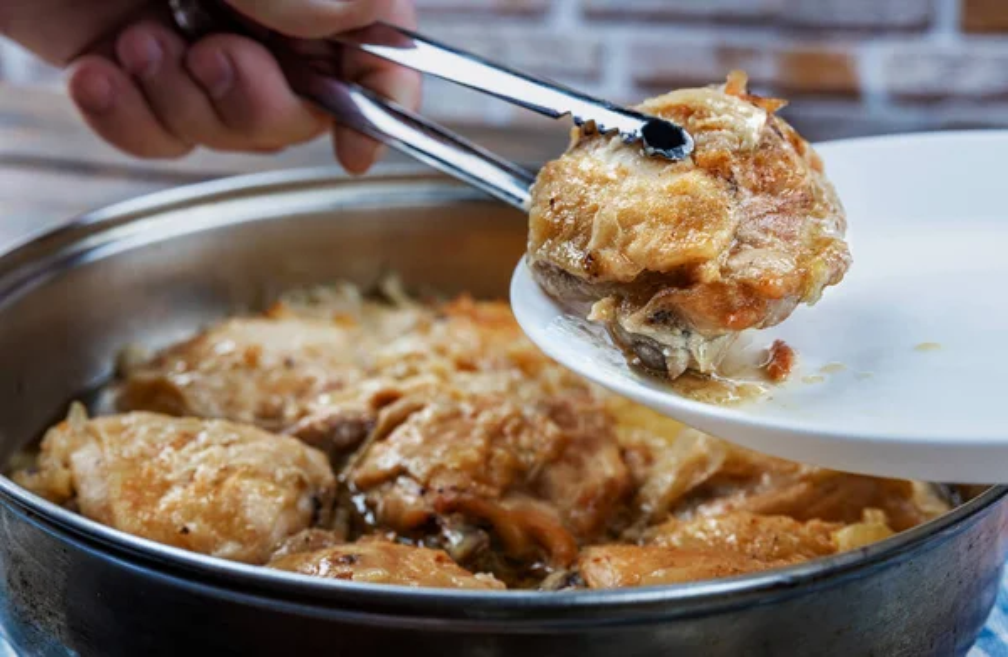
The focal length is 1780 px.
Input: depth from camera for the spot at pixel (286, 397)
No need to be exact. Spell it out.
Output: fifty-seven centimetres
Input: Out of the fried chicken thigh near (689, 229) and the spot at pixel (293, 499), which is closer in?
Output: the fried chicken thigh near (689, 229)
Input: What is the distance between the camera and the spot at pixel (103, 476)? No need to be exact. Spell it out.
Output: forty-nine centimetres
